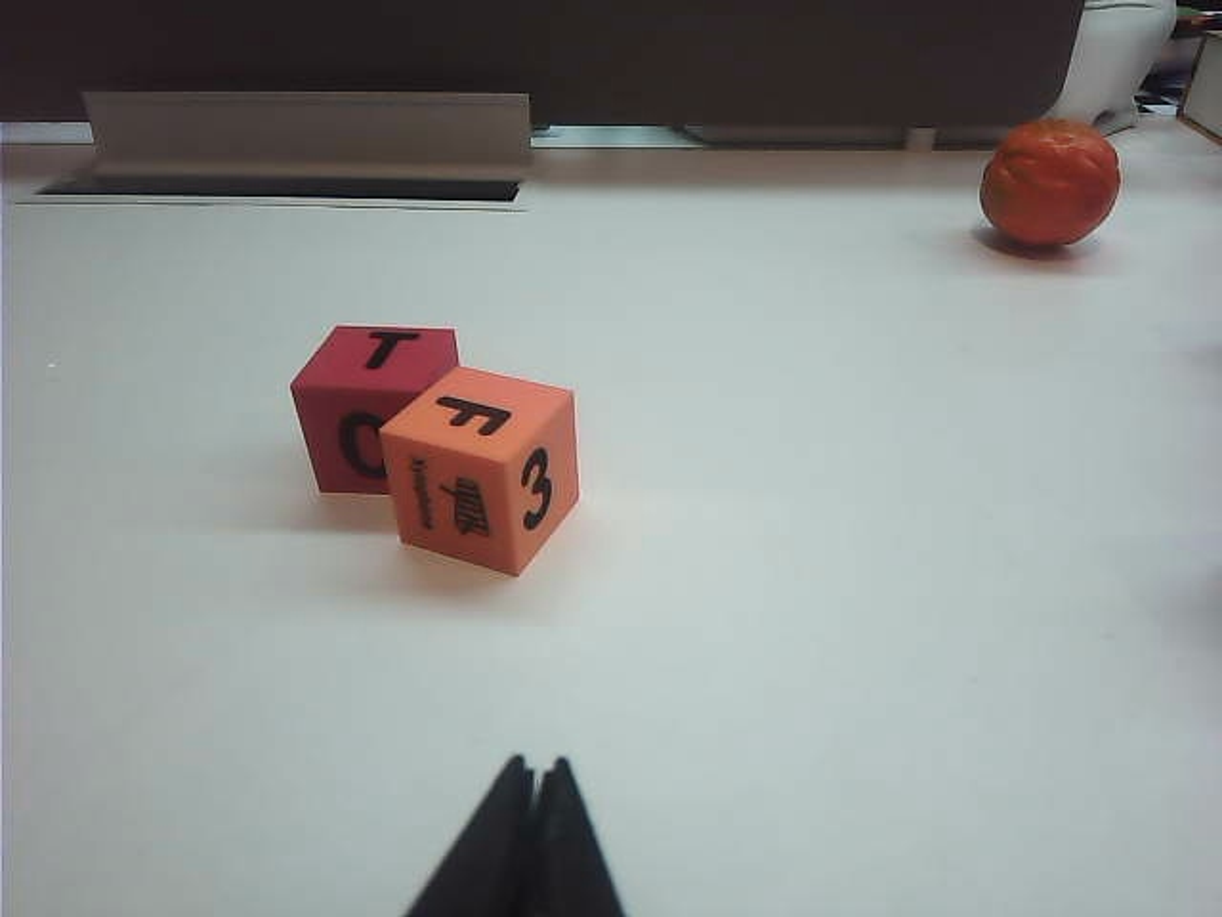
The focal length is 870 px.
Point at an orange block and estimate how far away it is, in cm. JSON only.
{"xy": [482, 453], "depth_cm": 28.7}
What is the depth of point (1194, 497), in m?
0.344
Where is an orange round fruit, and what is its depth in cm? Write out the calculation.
Location: (1051, 186)
Endpoints: (1050, 119), (1050, 245)
Apparent span = 245 - 119 = 126 px
Actual span ≈ 7.3 cm
Distance from the camera = focal length * actual span / apparent span = 870 * 7.3 / 126 = 50.4 cm
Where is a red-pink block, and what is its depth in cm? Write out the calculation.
Location: (367, 373)
Endpoints: (374, 327), (374, 491)
Apparent span = 491 - 327 = 164 px
Actual span ≈ 6.8 cm
Distance from the camera = focal length * actual span / apparent span = 870 * 6.8 / 164 = 36.1 cm
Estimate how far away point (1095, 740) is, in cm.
25.2
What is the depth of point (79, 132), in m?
0.805
